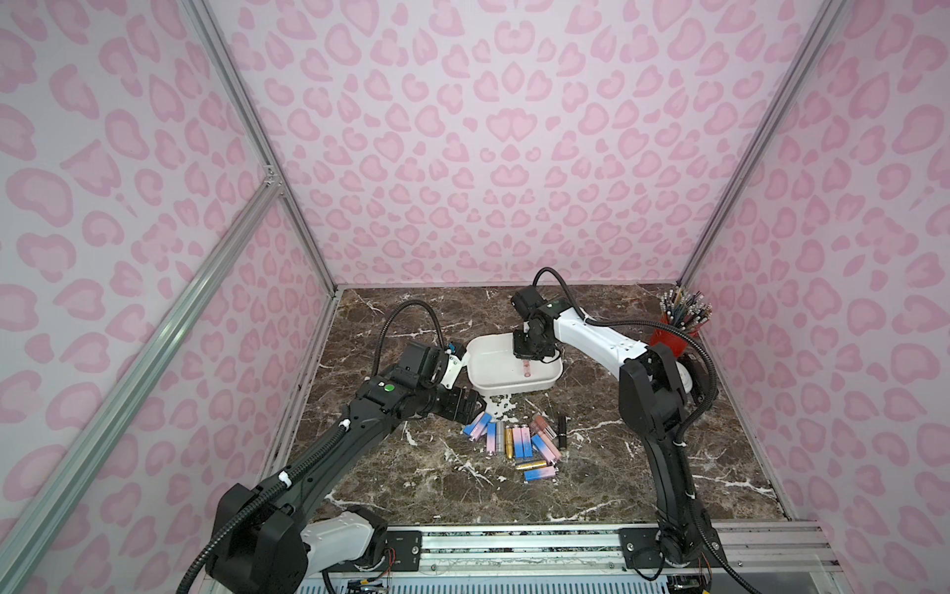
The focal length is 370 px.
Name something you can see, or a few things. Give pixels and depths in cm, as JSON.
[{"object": "gold lipstick lying flat", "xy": [536, 464], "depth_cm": 85.3}, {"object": "pink blue lipstick bottom", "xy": [547, 472], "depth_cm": 84.0}, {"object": "aluminium base rail", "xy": [575, 555], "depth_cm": 74.9}, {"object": "pink blue lipstick", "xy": [522, 447], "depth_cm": 87.6}, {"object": "gold glitter lipstick", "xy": [508, 429], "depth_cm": 90.9}, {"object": "bundle of pencils", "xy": [688, 312], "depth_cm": 92.3}]
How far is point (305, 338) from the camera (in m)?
1.15
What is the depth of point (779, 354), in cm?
88.9
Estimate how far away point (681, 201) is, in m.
1.05
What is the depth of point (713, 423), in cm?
92.3
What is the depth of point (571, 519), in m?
0.79
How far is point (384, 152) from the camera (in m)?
0.94
